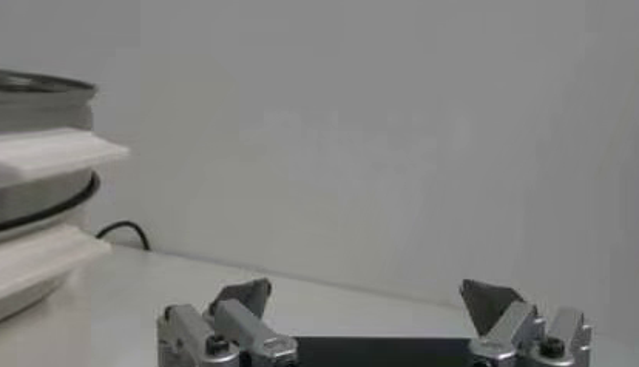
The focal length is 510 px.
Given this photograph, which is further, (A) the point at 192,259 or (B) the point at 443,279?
(A) the point at 192,259

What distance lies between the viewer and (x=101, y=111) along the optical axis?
2.135 feet

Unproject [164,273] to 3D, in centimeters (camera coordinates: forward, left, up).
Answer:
(60.7, 18.2, -10.6)

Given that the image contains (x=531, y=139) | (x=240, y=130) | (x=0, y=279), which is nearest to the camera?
(x=0, y=279)

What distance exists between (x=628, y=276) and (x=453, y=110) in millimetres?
256

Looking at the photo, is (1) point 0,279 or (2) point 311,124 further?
(2) point 311,124

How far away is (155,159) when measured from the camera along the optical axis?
64.0 cm

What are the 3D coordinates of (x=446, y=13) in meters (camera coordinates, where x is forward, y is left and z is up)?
(0.514, -0.132, 0.177)

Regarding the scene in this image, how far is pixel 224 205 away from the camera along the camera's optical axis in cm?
62.6

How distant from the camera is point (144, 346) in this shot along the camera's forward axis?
1.498ft

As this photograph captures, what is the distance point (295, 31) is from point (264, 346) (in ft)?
1.53

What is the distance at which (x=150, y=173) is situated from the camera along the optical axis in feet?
2.12

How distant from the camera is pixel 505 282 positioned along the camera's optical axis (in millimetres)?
555

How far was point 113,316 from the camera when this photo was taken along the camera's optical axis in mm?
500

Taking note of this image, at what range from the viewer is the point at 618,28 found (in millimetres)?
472

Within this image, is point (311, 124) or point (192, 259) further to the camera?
point (192, 259)

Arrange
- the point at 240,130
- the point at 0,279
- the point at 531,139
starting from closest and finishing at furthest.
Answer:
the point at 0,279 < the point at 531,139 < the point at 240,130

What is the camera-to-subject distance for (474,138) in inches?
20.89

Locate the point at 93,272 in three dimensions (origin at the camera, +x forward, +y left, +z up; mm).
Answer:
(593, 259, -101)

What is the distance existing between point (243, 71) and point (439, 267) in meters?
0.32

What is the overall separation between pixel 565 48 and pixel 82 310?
49.1cm

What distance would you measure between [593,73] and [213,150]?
42.6cm

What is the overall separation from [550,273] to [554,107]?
181 mm
